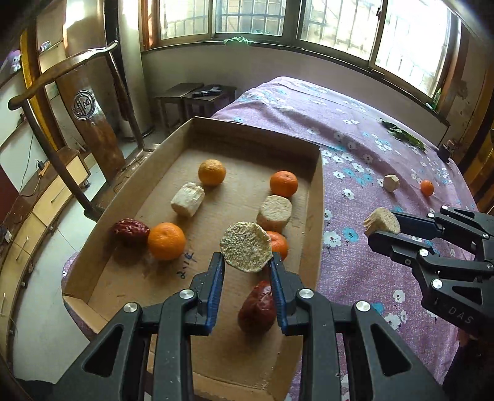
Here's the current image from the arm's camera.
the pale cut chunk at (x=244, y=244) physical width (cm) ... 3
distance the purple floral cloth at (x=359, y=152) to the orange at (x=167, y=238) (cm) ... 36
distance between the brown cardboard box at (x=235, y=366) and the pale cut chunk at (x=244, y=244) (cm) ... 11
